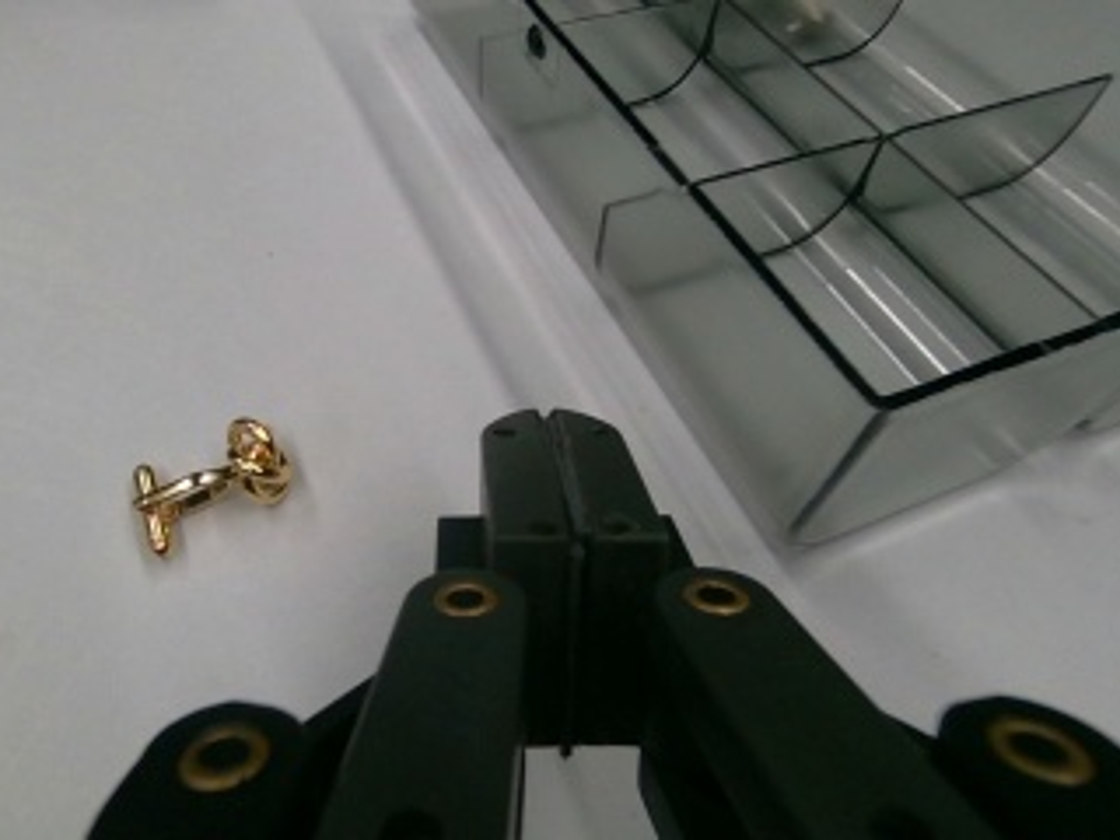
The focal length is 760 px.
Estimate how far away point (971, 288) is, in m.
0.145
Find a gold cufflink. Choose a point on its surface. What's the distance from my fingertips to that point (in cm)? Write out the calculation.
Where the fingertips would meet: at (542, 464), depth ≈ 11.2 cm
Gold cufflink: at (257, 470), depth ≈ 12.1 cm
Forward = object depth - fingertip depth = 12.1 - 11.2 = 0.9 cm
Right of the fingertips ≈ -4.4 cm
Down from the fingertips ≈ 0.2 cm
Distance = √(forward² + right² + down²) = √(0.9² + (-4.4)² + 0.2²) = 4.5 cm
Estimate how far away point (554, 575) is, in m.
0.074
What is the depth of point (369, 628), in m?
0.116
